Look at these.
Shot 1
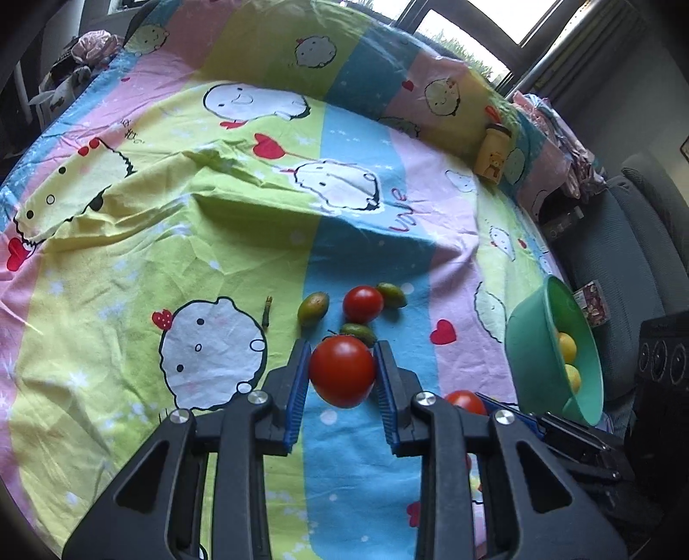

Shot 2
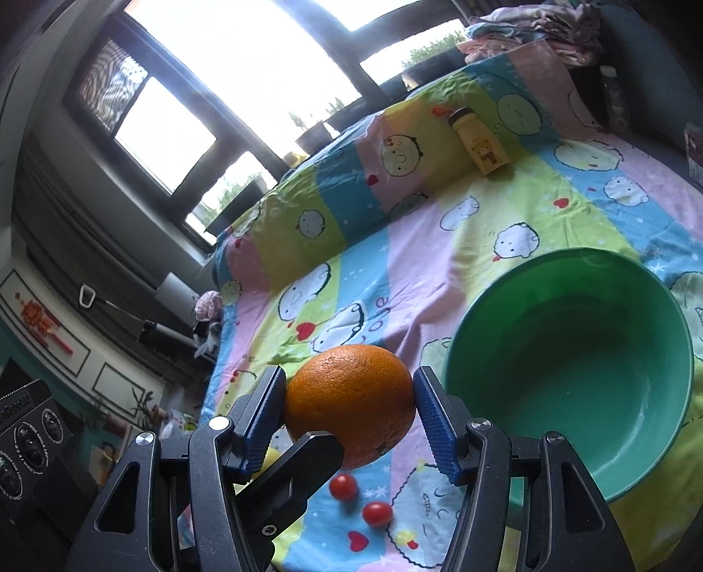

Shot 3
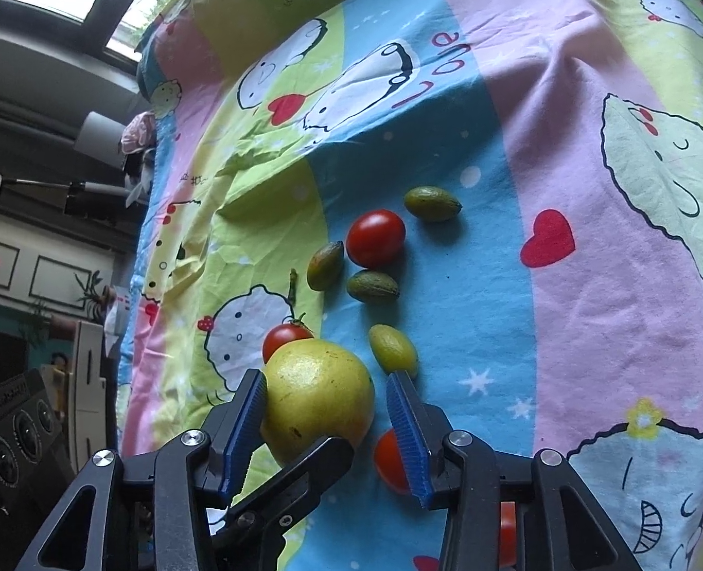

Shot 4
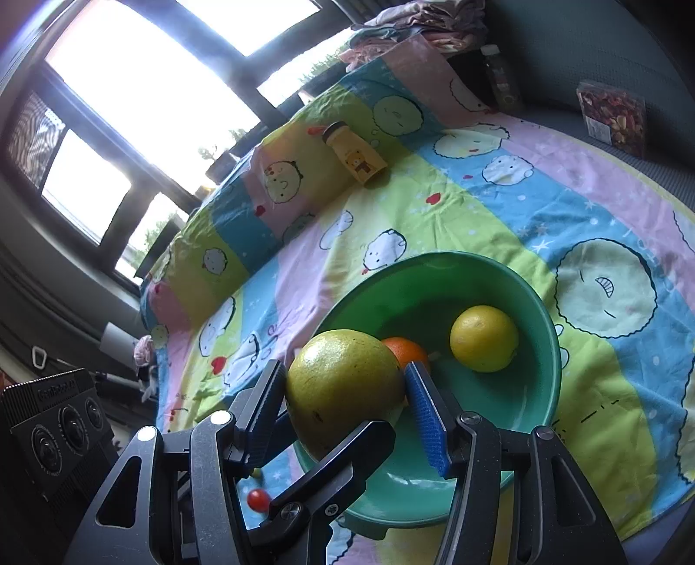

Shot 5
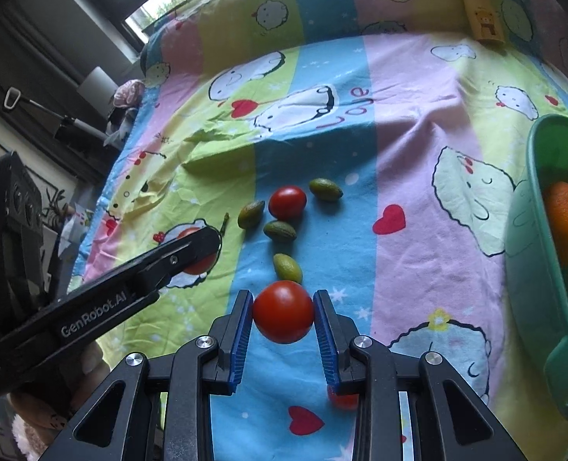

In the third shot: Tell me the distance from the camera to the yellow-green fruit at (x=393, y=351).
0.138 metres
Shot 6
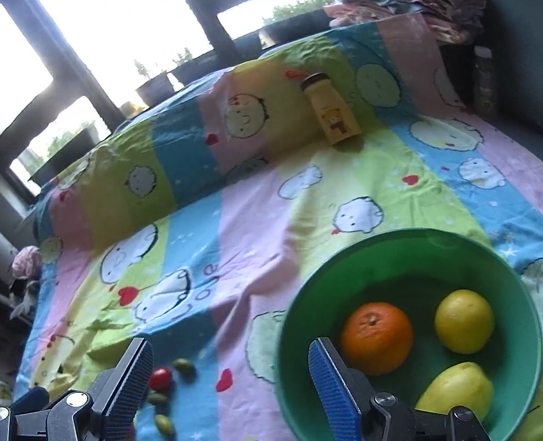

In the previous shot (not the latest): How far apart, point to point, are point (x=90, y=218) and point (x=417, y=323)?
1.184 metres
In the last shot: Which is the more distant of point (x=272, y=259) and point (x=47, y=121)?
point (x=47, y=121)
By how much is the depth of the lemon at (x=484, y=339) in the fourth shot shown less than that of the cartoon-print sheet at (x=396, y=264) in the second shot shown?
0.266 metres
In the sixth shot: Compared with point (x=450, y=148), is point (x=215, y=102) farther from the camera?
yes
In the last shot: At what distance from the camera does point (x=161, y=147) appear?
0.591 metres
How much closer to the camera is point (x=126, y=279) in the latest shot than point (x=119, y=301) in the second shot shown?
0.777 metres
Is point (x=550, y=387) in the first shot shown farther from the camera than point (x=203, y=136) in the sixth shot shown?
no
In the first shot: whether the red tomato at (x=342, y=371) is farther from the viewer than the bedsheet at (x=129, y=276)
no
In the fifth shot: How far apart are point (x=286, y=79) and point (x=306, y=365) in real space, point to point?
0.375 metres
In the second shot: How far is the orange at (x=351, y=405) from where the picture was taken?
0.096 metres
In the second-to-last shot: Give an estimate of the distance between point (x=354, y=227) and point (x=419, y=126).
0.105 metres
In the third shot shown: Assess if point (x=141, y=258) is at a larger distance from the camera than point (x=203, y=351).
yes
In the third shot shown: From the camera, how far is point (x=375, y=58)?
0.204 metres
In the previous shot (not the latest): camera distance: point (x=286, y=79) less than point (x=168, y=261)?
no
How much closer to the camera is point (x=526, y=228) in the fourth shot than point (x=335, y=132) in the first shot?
0.097 metres
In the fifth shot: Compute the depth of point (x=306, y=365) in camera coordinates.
0.149 metres
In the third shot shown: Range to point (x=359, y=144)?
0.171 metres
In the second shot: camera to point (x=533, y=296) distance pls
0.220 metres
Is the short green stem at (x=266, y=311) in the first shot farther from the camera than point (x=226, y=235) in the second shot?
no
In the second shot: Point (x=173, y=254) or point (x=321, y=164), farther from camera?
point (x=173, y=254)
